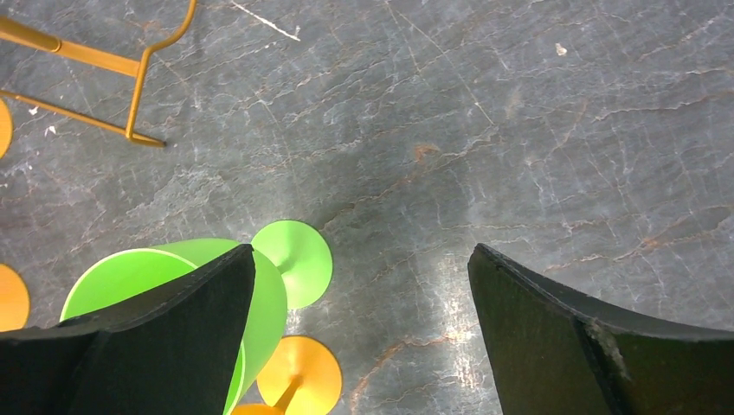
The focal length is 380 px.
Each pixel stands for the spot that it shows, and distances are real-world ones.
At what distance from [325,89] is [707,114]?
28.1 cm

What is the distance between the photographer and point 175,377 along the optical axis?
0.09 m

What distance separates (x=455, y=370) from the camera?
0.30 metres

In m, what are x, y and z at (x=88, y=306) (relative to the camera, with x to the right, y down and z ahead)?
(-0.120, 0.043, 0.162)

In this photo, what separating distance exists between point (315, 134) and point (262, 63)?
0.07 metres

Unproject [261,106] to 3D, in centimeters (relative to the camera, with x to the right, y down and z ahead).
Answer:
(-8.5, -8.4, 30.9)

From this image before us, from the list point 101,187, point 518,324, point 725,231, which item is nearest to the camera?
point 518,324

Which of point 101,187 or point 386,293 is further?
point 101,187

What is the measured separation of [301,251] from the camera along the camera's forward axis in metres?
0.31

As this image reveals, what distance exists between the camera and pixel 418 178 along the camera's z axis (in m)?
0.29

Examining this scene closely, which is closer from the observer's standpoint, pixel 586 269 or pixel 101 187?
pixel 586 269

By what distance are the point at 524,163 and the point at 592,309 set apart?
0.22 metres

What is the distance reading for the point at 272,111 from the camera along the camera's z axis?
30.8 centimetres

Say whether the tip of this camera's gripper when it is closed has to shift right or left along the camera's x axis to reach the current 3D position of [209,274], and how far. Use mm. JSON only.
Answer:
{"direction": "left", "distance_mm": 44}

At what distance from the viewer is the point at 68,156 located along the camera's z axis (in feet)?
1.10

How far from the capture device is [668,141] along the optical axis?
0.883 feet

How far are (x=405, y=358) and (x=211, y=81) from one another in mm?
281

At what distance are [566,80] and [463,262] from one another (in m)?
0.16

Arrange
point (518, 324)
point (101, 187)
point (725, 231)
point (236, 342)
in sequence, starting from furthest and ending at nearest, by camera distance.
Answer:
point (101, 187)
point (725, 231)
point (236, 342)
point (518, 324)

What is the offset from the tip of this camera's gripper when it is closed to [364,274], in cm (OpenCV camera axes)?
(0.1, 3.7, 15.5)

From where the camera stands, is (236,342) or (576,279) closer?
(236,342)

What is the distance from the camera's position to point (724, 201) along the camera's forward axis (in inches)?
10.50

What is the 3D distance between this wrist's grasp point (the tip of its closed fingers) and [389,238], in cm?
15.3

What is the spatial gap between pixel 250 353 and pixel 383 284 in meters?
0.15

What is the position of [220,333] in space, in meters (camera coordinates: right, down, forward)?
(-0.044, 0.038, 0.113)

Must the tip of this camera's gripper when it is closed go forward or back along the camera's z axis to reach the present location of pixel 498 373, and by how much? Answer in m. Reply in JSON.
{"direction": "back", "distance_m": 0.031}

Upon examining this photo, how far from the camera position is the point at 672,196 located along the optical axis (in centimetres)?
27.1
